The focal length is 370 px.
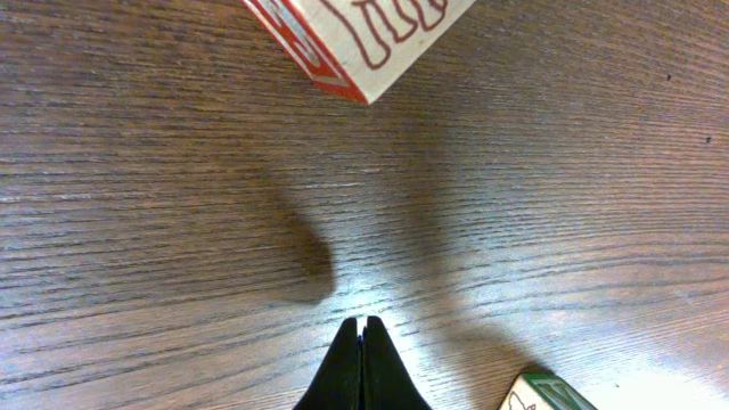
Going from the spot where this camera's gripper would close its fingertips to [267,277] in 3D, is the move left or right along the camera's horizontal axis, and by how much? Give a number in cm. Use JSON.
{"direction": "left", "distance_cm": 2.4}

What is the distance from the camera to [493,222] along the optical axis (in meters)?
0.120

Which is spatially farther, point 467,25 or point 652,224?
point 652,224

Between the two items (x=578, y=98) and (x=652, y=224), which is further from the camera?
(x=652, y=224)

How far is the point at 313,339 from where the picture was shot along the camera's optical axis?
4.25 inches

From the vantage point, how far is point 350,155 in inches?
3.64

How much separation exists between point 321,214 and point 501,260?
0.225ft

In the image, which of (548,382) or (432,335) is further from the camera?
(548,382)

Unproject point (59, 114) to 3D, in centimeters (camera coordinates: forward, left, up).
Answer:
(6.7, 5.6, 1.7)

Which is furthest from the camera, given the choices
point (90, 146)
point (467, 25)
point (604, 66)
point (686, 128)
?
point (686, 128)

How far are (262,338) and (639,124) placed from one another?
0.477ft

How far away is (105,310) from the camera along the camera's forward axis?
8.2cm

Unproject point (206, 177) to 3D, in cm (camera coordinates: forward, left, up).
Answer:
(8.1, 3.5, 0.6)

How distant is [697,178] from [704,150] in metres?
0.012

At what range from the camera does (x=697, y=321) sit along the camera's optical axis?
211mm

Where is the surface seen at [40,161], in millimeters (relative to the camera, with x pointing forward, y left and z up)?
(69, 61, 8)

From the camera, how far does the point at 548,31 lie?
4.03 inches

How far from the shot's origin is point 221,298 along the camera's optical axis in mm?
92

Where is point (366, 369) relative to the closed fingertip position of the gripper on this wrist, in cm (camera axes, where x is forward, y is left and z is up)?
(-2.3, -0.1, 0.2)

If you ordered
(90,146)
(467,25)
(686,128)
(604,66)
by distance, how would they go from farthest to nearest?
(686,128)
(604,66)
(467,25)
(90,146)

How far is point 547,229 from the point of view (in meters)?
0.131

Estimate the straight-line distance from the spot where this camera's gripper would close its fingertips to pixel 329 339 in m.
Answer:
0.019

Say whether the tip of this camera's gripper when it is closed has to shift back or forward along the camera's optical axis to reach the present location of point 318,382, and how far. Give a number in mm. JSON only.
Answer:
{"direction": "back", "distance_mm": 31}

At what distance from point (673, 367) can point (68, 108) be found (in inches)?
12.10

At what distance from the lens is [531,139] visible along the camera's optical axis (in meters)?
0.114

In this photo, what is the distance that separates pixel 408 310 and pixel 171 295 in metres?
0.069

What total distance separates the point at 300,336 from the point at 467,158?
0.070 m
